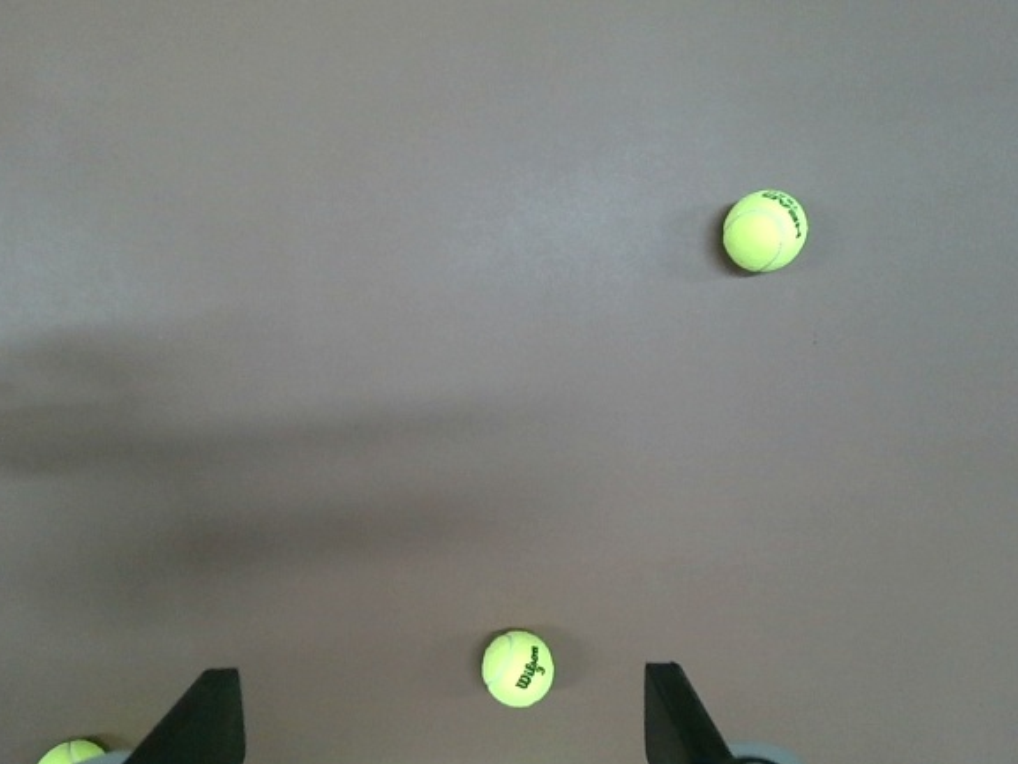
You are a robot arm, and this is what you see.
I'm curious how wide the tennis ball at pixel (x=764, y=224) is. -> 6.5 cm
Report the depth value at the tennis ball at pixel (x=764, y=224). -> 55.4 cm
